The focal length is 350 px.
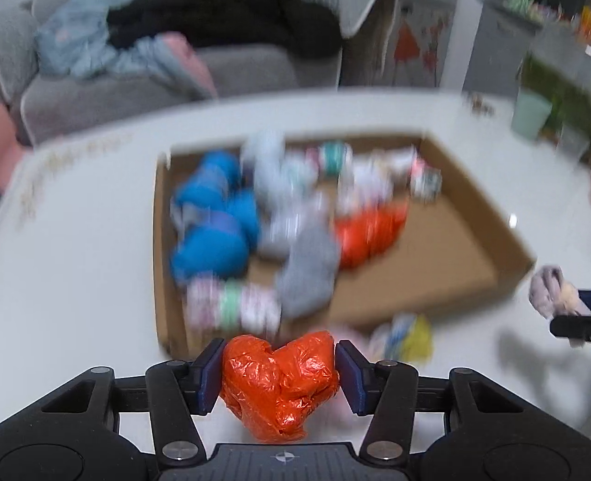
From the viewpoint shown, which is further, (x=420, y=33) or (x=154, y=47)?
(x=420, y=33)

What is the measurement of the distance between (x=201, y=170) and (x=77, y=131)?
3.066ft

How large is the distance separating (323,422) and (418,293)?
14.1 cm

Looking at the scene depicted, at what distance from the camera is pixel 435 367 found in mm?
249

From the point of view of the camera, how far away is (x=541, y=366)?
24.6 centimetres

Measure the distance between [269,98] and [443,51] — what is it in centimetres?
140.9

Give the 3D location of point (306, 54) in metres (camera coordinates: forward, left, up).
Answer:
(1.054, -0.040, 0.629)

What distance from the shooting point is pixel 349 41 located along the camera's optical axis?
1.12m

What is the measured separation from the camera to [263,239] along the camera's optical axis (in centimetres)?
28.7

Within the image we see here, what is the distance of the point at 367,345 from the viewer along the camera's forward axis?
232 mm

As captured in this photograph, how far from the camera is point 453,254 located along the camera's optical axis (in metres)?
0.33

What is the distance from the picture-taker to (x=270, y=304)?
24.9 centimetres

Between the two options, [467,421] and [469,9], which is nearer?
[467,421]

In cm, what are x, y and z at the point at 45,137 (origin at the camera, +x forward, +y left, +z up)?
(91.2, 83.4, 36.8)

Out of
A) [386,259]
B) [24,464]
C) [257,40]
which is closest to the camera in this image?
[24,464]

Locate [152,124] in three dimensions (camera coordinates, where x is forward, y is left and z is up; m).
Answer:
(0.490, 0.220, 0.185)

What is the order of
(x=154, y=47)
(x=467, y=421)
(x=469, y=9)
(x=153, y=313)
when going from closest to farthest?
(x=467, y=421) → (x=153, y=313) → (x=154, y=47) → (x=469, y=9)

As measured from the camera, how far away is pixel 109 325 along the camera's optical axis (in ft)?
0.85

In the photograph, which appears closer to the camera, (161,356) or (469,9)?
(161,356)

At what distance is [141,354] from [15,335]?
0.472ft

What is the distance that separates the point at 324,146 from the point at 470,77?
1.45m

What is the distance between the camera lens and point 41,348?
0.23m

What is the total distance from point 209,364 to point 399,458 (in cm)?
7.2
